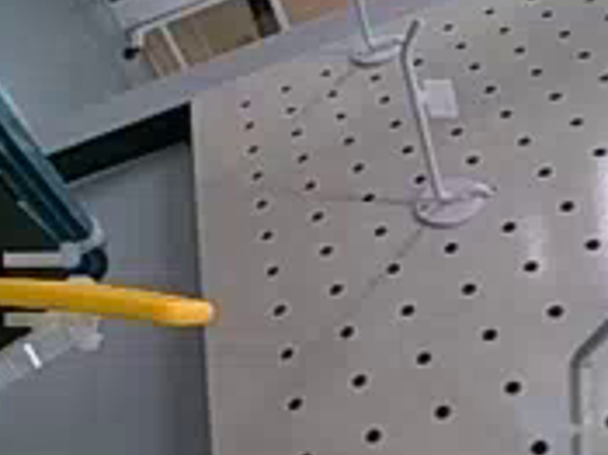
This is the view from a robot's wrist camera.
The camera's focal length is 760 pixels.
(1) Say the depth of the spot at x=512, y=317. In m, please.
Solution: About 0.309m
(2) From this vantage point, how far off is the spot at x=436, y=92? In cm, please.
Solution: About 32.7cm
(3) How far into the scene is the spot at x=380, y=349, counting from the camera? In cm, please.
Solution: About 32.2cm
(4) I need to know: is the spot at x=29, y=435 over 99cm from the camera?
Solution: No
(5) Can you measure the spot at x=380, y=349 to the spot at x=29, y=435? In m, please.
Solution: About 0.199m
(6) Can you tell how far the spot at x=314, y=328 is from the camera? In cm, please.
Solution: About 34.4cm
